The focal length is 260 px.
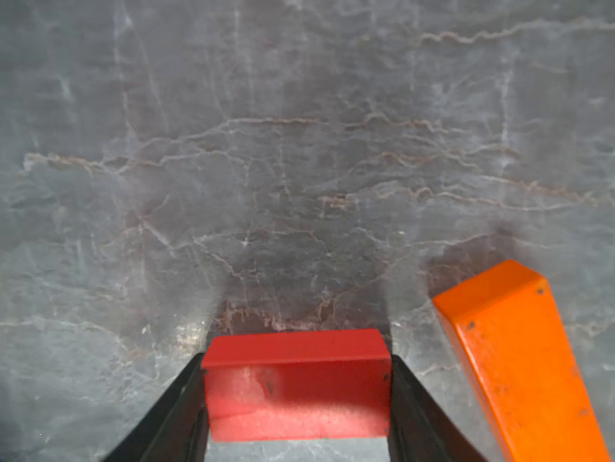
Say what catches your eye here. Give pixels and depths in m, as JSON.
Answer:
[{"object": "red block", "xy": [295, 392], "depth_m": 0.084}, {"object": "orange block", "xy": [514, 360], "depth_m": 0.085}]

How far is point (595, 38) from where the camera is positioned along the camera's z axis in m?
0.076

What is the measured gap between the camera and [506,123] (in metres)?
0.081

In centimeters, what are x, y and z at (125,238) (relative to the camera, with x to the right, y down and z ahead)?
(-6.2, 0.2, 8.5)

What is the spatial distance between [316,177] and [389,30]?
44 millimetres

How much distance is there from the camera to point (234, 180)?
0.082 meters

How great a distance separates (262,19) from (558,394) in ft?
0.467

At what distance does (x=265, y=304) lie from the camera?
0.304 feet

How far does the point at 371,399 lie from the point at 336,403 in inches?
0.45

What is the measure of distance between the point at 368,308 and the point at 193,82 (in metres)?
0.090

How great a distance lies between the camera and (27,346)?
9.4 cm

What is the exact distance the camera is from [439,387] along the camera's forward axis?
10.3 cm

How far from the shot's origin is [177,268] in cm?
8.8

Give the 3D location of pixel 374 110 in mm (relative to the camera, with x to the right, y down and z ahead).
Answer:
(20, -34, 79)

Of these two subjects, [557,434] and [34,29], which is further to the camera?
[557,434]

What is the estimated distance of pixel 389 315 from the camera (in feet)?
0.312
